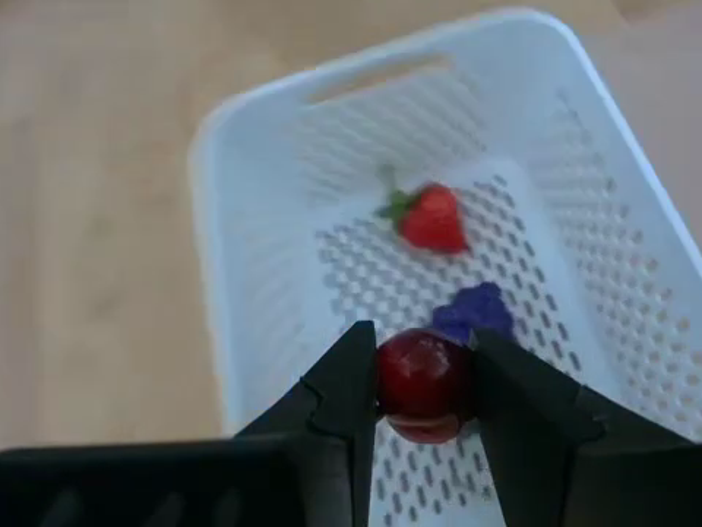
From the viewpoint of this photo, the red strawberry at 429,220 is twenty-one centimetres away.
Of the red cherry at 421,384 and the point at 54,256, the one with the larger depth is the point at 54,256.
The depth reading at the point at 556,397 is seven centimetres.
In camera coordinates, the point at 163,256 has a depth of twenty-seven centimetres.
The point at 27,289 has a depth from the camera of twenty-eight centimetres.
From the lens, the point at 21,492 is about four centimetres away.
